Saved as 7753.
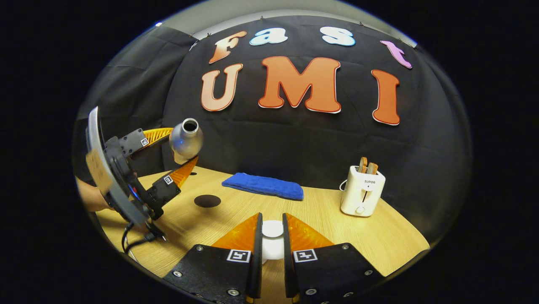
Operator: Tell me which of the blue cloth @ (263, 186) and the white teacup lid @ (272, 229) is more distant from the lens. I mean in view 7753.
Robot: The blue cloth.
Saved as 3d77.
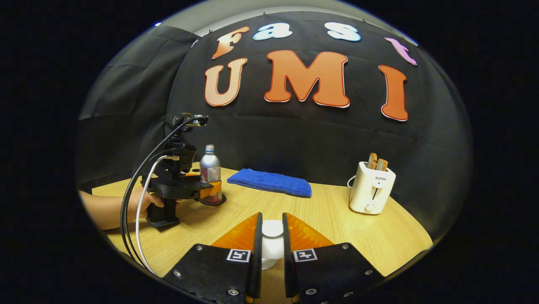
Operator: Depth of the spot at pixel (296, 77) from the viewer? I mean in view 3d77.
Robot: 52.1 cm.
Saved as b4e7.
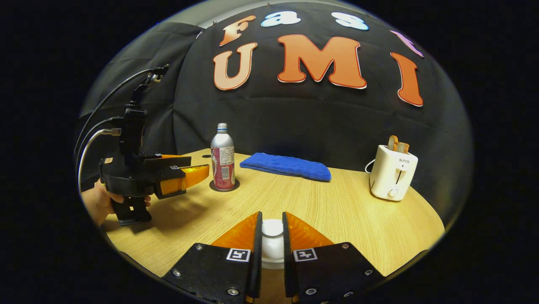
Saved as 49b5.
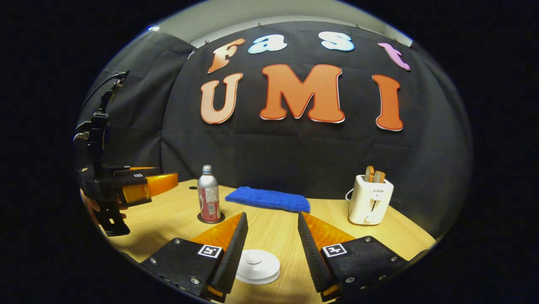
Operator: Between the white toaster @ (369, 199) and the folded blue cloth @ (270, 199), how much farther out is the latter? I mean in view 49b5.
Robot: 25.1 cm.
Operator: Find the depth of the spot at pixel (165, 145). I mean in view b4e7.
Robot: 74.2 cm.
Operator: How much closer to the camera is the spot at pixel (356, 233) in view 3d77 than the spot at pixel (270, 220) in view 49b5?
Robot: 16.9 cm.
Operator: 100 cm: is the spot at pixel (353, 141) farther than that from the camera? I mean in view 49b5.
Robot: No.
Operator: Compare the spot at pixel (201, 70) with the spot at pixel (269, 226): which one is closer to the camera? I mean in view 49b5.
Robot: The spot at pixel (269, 226).
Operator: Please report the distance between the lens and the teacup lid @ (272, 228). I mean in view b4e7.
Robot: 11.5 cm.
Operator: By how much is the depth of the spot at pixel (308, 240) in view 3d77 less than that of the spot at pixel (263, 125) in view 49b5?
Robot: 54.3 cm.
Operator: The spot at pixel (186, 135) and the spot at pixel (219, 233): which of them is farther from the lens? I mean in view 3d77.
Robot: The spot at pixel (186, 135).
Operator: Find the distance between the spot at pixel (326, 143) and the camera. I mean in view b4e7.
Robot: 56.3 cm.
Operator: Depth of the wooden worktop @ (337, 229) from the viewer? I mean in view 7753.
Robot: 31.4 cm.
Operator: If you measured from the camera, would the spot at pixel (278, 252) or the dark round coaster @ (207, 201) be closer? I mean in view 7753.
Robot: The spot at pixel (278, 252).
